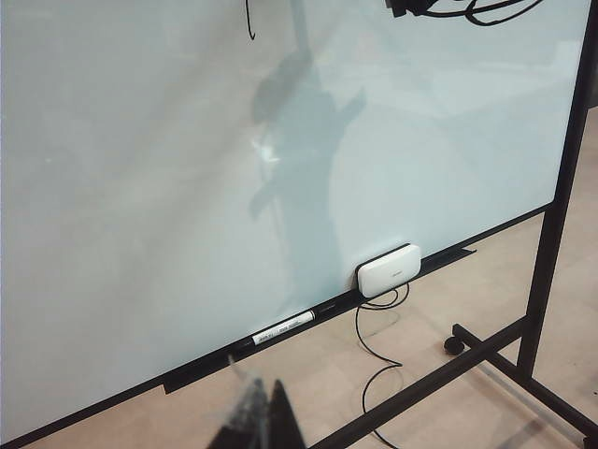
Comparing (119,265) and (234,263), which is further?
(234,263)

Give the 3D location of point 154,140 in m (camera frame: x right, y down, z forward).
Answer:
(-0.175, -0.098, 0.489)

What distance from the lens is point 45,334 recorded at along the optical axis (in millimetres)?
511

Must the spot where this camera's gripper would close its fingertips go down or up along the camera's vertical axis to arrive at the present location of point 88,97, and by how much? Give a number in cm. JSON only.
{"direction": "up", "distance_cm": 17.0}

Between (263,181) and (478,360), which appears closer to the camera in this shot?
(263,181)

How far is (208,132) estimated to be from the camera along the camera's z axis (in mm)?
515

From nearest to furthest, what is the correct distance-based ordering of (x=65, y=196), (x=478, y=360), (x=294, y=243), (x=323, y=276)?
(x=65, y=196) < (x=294, y=243) < (x=323, y=276) < (x=478, y=360)

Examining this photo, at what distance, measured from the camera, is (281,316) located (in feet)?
2.241

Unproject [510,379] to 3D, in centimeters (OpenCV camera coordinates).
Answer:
(60.2, 45.4, 126.2)

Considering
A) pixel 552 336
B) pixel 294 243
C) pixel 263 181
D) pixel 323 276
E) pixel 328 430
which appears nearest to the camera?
pixel 263 181

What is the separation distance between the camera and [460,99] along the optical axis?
2.283ft

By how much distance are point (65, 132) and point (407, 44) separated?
455 millimetres

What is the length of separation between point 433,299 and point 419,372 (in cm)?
38.5

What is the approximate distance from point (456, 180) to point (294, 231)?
329 mm

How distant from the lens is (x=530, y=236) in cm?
203.0

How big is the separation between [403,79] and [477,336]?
1171 mm

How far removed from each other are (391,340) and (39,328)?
4.078 ft

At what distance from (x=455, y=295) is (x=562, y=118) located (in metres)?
0.998

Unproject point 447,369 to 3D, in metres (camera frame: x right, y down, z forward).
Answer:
(0.330, 0.339, 1.003)

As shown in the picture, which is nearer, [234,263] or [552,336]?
[234,263]

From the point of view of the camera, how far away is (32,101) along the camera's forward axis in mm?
419

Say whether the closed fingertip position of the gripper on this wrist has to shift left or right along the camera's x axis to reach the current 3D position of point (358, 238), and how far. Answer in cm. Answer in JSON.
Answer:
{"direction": "right", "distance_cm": 9.4}

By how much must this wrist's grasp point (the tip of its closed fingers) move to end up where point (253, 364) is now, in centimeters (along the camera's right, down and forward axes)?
(-18.1, 45.6, 141.9)

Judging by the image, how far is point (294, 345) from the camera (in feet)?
5.157

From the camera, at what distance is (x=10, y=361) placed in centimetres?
50.2

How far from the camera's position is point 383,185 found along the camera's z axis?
0.686 meters

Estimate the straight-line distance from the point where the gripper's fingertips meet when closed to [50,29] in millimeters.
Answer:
450
